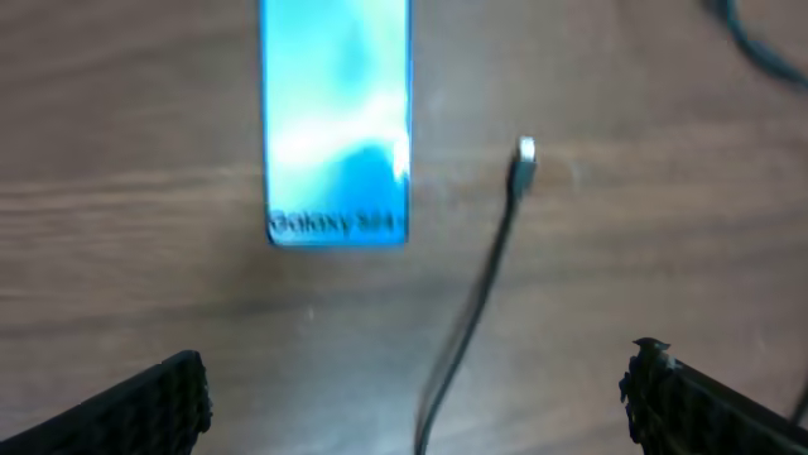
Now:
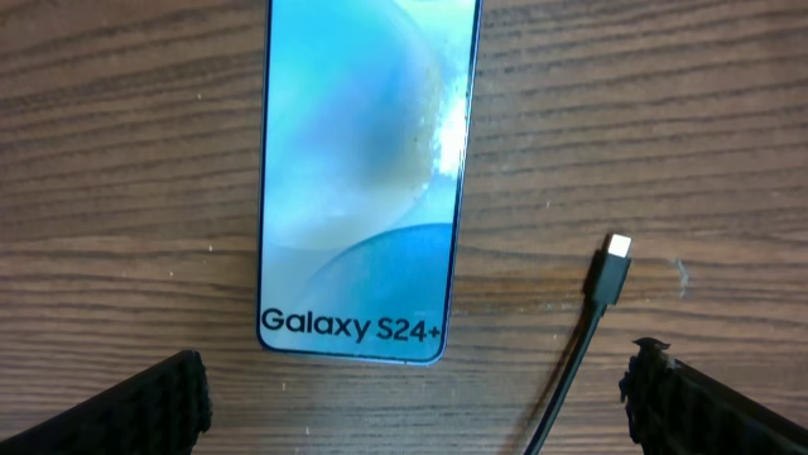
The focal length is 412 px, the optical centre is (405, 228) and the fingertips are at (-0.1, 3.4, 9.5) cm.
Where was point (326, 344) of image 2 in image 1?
[320, 238]
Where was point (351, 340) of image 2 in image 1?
[339, 232]
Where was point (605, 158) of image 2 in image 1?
[510, 82]
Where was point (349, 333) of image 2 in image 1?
[336, 226]
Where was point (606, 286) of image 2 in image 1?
[520, 181]
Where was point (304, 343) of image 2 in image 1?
[304, 238]
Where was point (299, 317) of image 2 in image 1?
[298, 216]
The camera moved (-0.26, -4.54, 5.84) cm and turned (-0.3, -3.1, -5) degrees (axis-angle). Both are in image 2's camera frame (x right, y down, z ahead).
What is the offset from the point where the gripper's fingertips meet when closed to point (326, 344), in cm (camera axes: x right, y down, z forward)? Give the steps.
In image 1: (320, 238)
Lens distortion: small
With the camera's turn undone = (320, 238) rotated by (0.3, 3.1, 5) degrees = (343, 229)
Disparity in y = 229 − 344 = -115 px
Pixels from centre = 229 − 228 = 1 px
Depth = (focal length × move down − pixels from centre × move ahead) ÷ disparity = (412 × (-4.54) − 1 × 5.84) ÷ (-115) = (-1870.48 − 5.84) ÷ (-115) = -1876.32 ÷ (-115) = 16.3 cm
Right of the camera = (x − centre x) × depth ÷ focal length = (326 − 405) × 16.3 ÷ 412 = -3.1 cm
Down from the camera = (y − centre y) × depth ÷ focal length = (344 − 228) × 16.3 ÷ 412 = 4.6 cm
From the fingertips = (right, down, depth) − fingertips = (-3.1, 4.6, 16.3) − (-0.1, 3.4, 9.5) = (-3.0, 1.2, 6.8) cm
Would the fingertips close on that exact spot? no
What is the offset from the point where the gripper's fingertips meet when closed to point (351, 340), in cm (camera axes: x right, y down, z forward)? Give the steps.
In image 1: (339, 232)
Lens distortion: small
With the camera's turn undone = (339, 232) rotated by (0.3, 3.1, 5) degrees = (362, 225)
Disparity in y = 225 − 340 = -115 px
Pixels from centre = 225 − 228 = -3 px
Depth = (focal length × move down − pixels from centre × move ahead) ÷ disparity = (412 × (-4.54) − (-3) × 5.84) ÷ (-115) = (-1870.48 − (-17.52)) ÷ (-115) = -1852.96 ÷ (-115) = 16.1 cm
Right of the camera = (x − centre x) × depth ÷ focal length = (351 − 405) × 16.1 ÷ 412 = -2.1 cm
Down from the camera = (y − centre y) × depth ÷ focal length = (340 − 228) × 16.1 ÷ 412 = 4.4 cm
From the fingertips = (right, down, depth) − fingertips = (-2.1, 4.4, 16.1) − (-0.1, 3.4, 9.5) = (-2.0, 1.0, 6.6) cm
Would the fingertips close on that exact spot? no
